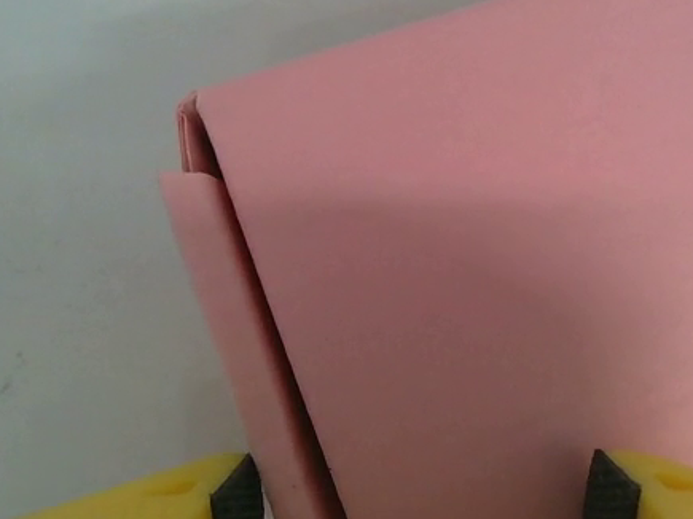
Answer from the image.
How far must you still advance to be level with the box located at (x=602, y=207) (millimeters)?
27 millimeters or so.
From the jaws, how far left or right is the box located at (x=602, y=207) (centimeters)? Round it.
About 3 centimeters to the right.
